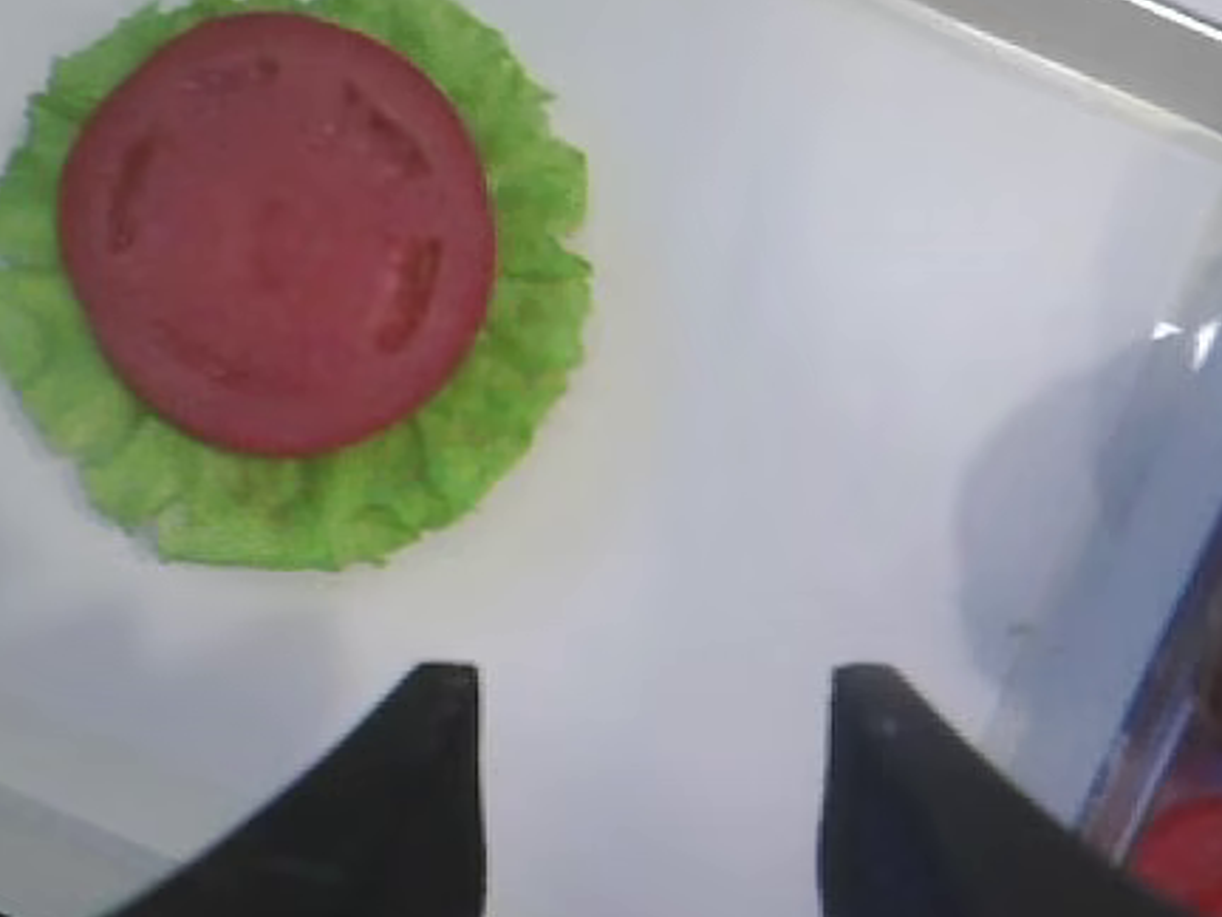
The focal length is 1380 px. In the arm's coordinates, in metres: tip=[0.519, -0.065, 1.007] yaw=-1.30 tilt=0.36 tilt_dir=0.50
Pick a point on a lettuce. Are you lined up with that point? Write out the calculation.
Lettuce: pixel (207, 505)
Where the gripper would land: (724, 612)
Offset right in the image ≈ -0.100 m
Offset up in the image ≈ 0.024 m
Image right, in the arm's axes = (cos(yaw), sin(yaw)) = (cos(-1.30), sin(-1.30)) = (0.267, -0.964)
Image up, in the arm's axes = (-sin(yaw), cos(yaw)) = (0.964, 0.267)
Move = offset right × image right + offset up × image up = -0.100 × (0.267, -0.964) + 0.024 × (0.964, 0.267) = (-0.004, 0.103) m
Target = tip + move = (0.519, -0.065) + (-0.004, 0.103) = (0.515, 0.038) m
Distance to move = √((-0.004)² + 0.103²) = 0.103 m
Lined up (within 0.02 m)? 0.103 ≥ 0.02, so no
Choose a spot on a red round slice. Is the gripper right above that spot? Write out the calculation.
Red round slice: pixel (275, 208)
Where the gripper would land: (724, 612)
Offset right in the image ≈ -0.085 m
Offset up in the image ≈ 0.081 m
Image right, in the arm's axes = (cos(yaw), sin(yaw)) = (cos(-1.30), sin(-1.30)) = (0.267, -0.964)
Image up, in the arm's axes = (-sin(yaw), cos(yaw)) = (0.964, 0.267)
Move = offset right × image right + offset up × image up = -0.085 × (0.267, -0.964) + 0.081 × (0.964, 0.267) = (0.055, 0.104) m
Target = tip + move = (0.519, -0.065) + (0.055, 0.104) = (0.574, 0.039) m
Distance to move = √(0.055² + 0.104²) = 0.118 m
Lined up (within 0.02 m)? 0.118 ≥ 0.02, so no
